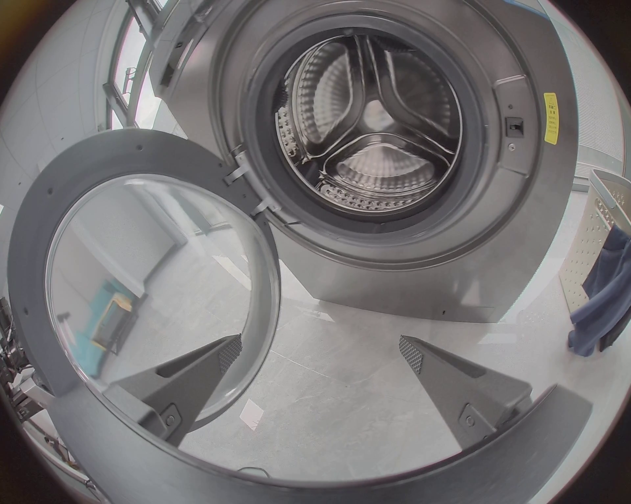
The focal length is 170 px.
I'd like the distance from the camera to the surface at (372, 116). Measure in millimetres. 350 millimetres or so.
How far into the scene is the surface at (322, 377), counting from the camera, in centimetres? Somewhere near 42.5 centimetres.
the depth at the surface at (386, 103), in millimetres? Estimated at 303 millimetres.
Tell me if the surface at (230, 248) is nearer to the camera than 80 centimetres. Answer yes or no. No.
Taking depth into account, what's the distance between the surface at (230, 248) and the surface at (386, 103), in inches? ~58.4 inches
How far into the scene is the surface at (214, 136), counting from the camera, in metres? Roughly 0.240 metres from the viewpoint.
